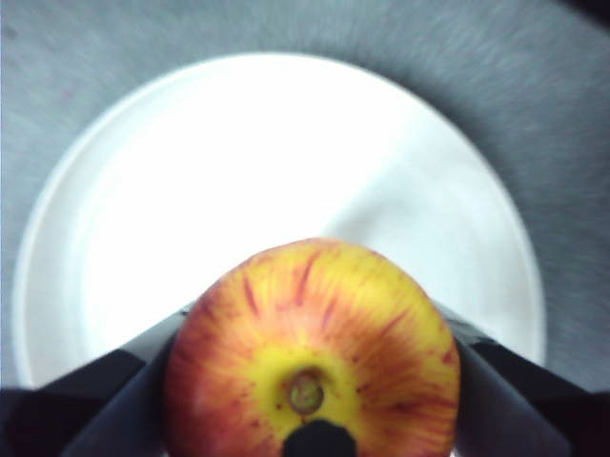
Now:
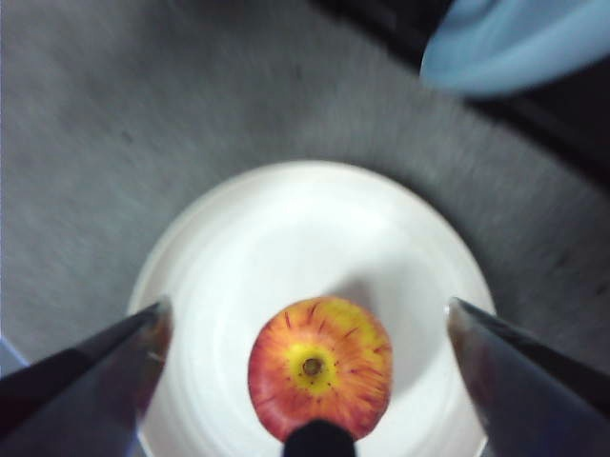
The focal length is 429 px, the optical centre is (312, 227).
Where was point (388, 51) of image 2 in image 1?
out of view
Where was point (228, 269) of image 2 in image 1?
[157, 212]
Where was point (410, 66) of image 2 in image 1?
out of view
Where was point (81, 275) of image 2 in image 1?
out of view
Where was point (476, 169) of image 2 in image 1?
[503, 56]
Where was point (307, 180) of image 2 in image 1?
[257, 78]
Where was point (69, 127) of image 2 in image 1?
out of view
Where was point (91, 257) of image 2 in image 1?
out of view
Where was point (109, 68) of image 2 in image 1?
out of view
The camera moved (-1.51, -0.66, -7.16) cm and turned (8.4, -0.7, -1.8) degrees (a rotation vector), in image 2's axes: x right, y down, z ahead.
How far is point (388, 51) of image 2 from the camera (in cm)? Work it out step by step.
In image 1: out of view, so can't triangulate
Estimated depth ≈ 27.2 cm
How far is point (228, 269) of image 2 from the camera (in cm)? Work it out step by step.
In image 1: (157, 212)
Lens distortion: small
Corrected for the turn = (157, 212) rotated by (-8.4, 0.7, 1.8) degrees = (162, 270)
Shift in x = 162 - 228 = -66 px
Pixels from centre = 162 - 312 = -150 px
Depth = (focal length × move right - pixels from centre × move ahead) / shift = (429 × (-1.51) - (-150) × (-7.16)) / (-66) = (-647.79 - 1074) / (-66) = -1721.79 / (-66) = 26.1 cm
